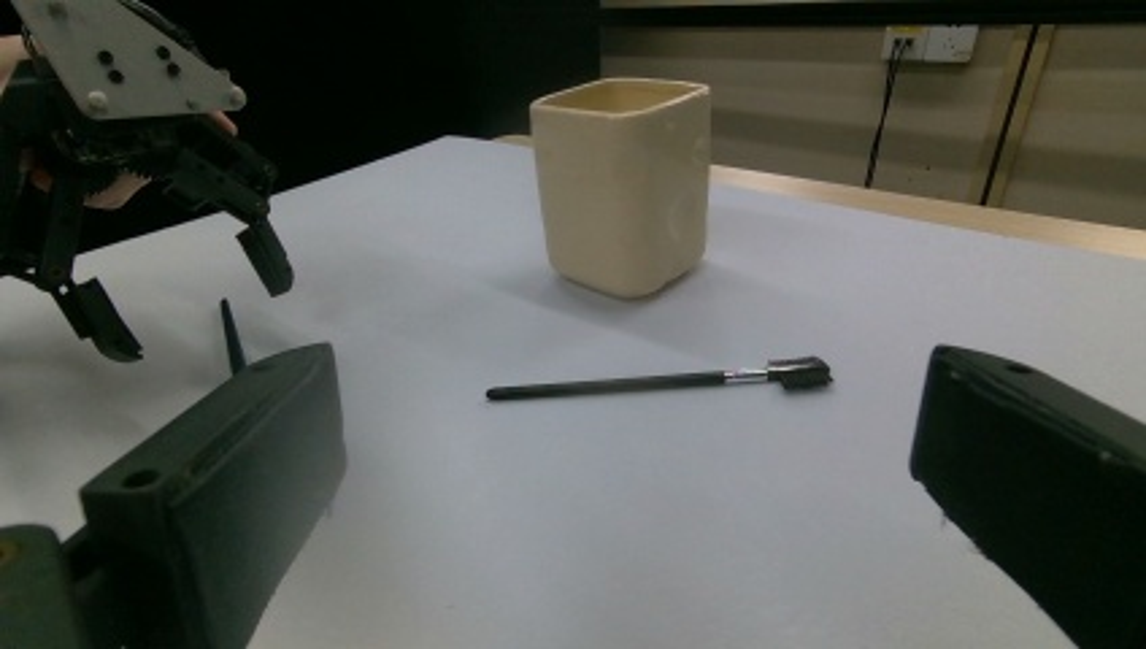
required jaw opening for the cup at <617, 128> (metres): 0.097
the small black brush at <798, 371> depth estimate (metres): 0.272
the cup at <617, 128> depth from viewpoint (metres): 0.289
